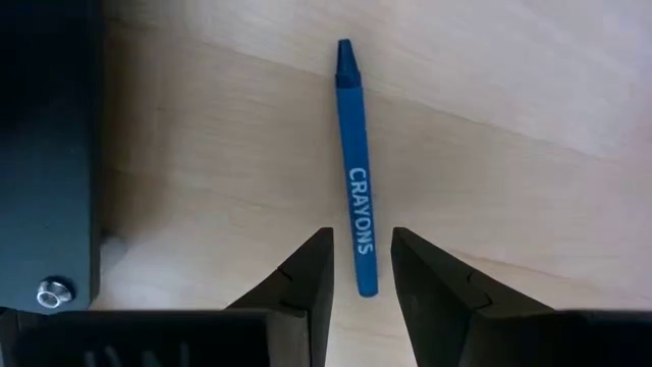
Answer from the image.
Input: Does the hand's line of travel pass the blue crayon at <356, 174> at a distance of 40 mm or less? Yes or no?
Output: yes
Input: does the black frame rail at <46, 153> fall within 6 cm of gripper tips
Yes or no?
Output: no
